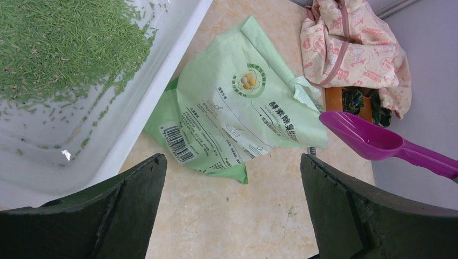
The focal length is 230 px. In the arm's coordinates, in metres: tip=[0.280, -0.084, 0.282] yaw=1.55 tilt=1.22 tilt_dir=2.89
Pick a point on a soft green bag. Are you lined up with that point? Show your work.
Soft green bag: pixel (236, 110)
Where the gripper would land if it went straight down: (142, 181)
Offset right in the image ≈ 0.079 m
Offset up in the image ≈ 0.088 m
Image right, in the arm's axes = (cos(yaw), sin(yaw)) = (cos(1.55), sin(1.55)) = (0.021, 1.000)
Image up, in the arm's axes = (-sin(yaw), cos(yaw)) = (-1.000, 0.021)
Move = offset right × image right + offset up × image up = 0.079 × (0.021, 1.000) + 0.088 × (-1.000, 0.021) = (-0.086, 0.081) m
Target = tip + move = (0.280, -0.084) + (-0.086, 0.081) = (0.194, -0.003) m
Distance to move = √((-0.086)² + 0.081²) = 0.118 m
Lined up (within 0.02 m)? 0.118 ≥ 0.02, so no
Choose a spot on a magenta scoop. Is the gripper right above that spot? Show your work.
Magenta scoop: pixel (377, 144)
Where the gripper would land if it went straight down: (142, 181)
Offset right in the image ≈ 0.280 m
Offset up in the image ≈ 0.053 m
Image right, in the arm's axes = (cos(yaw), sin(yaw)) = (cos(1.55), sin(1.55)) = (0.021, 1.000)
Image up, in the arm's axes = (-sin(yaw), cos(yaw)) = (-1.000, 0.021)
Move = offset right × image right + offset up × image up = 0.280 × (0.021, 1.000) + 0.053 × (-1.000, 0.021) = (-0.047, 0.281) m
Target = tip + move = (0.280, -0.084) + (-0.047, 0.281) = (0.233, 0.197) m
Distance to move = √((-0.047)² + 0.281²) = 0.285 m
Lined up (within 0.02 m)? 0.285 ≥ 0.02, so no
